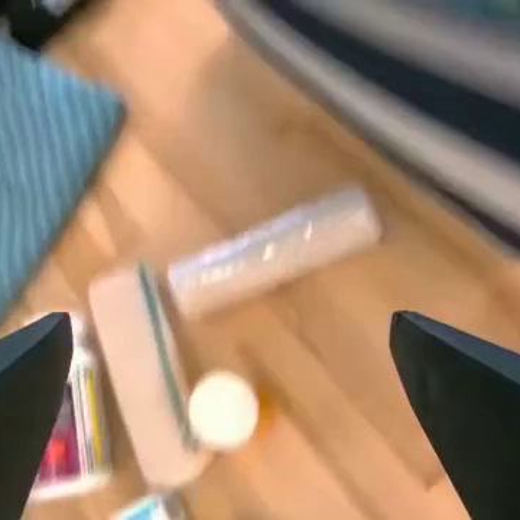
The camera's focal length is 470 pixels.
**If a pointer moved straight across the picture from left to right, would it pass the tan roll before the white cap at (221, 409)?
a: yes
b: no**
a

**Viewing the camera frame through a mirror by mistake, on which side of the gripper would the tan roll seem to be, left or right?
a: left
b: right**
b

